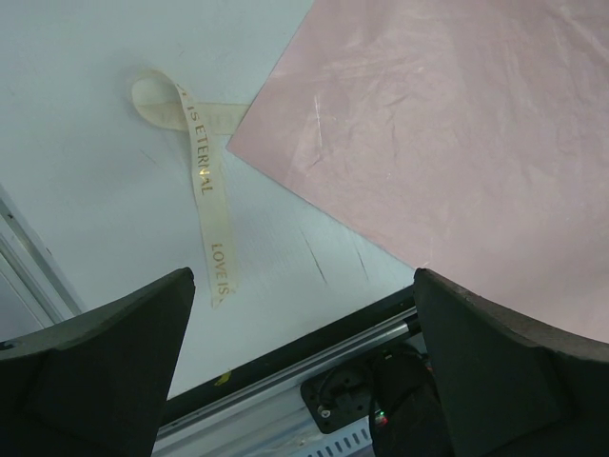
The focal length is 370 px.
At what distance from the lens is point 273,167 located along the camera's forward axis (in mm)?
327

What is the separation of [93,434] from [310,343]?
0.32 meters

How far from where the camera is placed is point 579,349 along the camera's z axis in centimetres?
6.8

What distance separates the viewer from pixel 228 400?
1.276 ft

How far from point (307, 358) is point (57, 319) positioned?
0.24 metres

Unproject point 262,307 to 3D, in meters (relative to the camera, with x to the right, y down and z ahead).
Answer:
(-0.044, 0.070, 0.362)

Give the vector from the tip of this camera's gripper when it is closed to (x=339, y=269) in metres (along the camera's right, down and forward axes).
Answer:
(0.033, 0.017, 0.214)

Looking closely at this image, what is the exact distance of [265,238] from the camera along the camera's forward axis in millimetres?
344

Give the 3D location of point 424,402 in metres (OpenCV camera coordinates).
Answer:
(0.093, 0.132, 0.293)

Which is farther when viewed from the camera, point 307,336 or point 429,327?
point 307,336

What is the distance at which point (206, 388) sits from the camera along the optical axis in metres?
0.38

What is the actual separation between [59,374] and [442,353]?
10.2 cm

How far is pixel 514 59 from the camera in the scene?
33.3 centimetres

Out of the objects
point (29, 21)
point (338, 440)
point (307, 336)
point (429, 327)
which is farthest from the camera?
point (338, 440)

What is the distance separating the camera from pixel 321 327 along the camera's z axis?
0.38 metres

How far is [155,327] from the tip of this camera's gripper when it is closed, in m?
0.06

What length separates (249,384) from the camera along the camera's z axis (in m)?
0.39

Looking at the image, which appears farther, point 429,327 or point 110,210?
point 110,210

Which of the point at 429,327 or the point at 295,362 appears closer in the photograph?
the point at 429,327

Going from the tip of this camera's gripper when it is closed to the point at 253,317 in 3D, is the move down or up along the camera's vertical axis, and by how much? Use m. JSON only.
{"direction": "down", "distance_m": 0.064}

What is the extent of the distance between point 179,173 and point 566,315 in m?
0.44

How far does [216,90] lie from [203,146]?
4.6 cm

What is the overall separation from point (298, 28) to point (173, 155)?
14.5 cm

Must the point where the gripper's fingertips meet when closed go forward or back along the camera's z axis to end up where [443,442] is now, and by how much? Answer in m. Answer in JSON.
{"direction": "forward", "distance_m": 0.118}

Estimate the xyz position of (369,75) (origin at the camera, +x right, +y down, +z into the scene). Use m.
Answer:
(0.053, -0.136, 0.318)

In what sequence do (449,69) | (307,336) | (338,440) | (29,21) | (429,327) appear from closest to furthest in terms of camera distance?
(429,327) < (29,21) < (449,69) < (307,336) < (338,440)

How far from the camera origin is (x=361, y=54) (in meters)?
0.31
